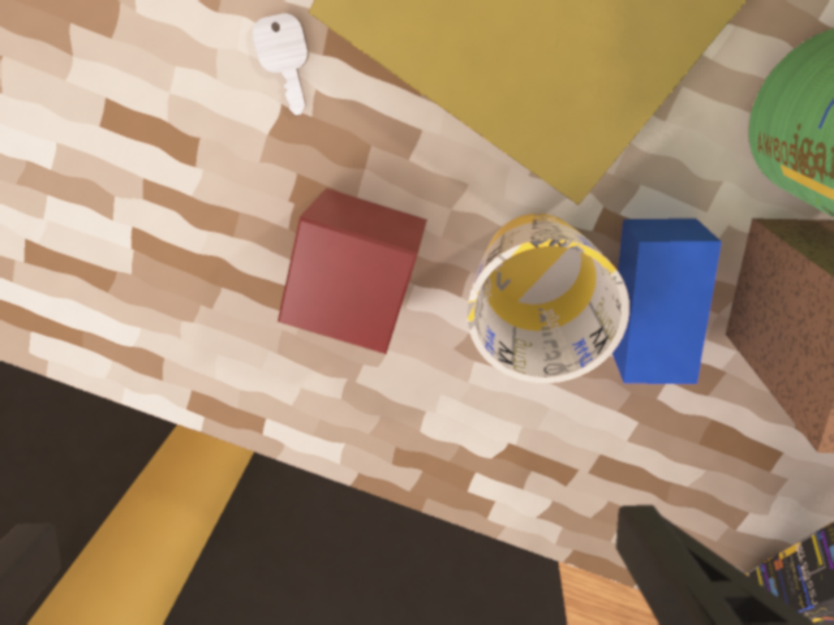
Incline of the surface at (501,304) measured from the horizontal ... 81°
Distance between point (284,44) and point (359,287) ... 10.5 cm
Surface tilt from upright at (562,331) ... 8°
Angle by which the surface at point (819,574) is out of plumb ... 0°
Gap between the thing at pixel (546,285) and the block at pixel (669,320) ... 1.1 cm
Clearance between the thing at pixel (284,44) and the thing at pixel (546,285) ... 10.0 cm
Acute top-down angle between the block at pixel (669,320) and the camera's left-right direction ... 87°
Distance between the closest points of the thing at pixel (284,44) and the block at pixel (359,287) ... 3.4 cm
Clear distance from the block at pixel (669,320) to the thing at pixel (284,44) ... 14.9 cm
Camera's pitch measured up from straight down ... 26°
